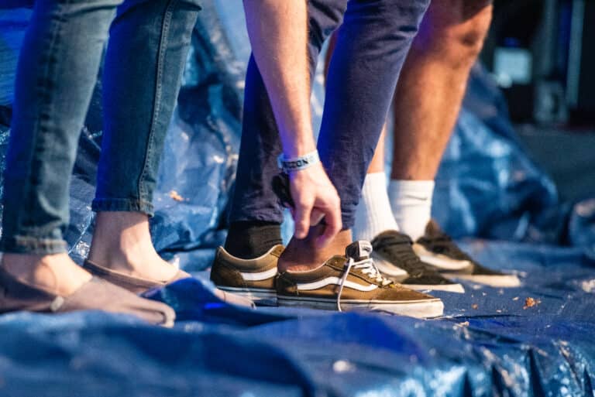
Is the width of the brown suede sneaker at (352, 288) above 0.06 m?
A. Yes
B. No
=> A. Yes
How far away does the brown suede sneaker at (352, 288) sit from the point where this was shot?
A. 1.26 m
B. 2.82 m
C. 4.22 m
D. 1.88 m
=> D. 1.88 m
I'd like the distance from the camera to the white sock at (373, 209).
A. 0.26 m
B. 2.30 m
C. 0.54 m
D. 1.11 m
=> B. 2.30 m
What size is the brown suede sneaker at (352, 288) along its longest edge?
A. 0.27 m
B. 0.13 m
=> A. 0.27 m
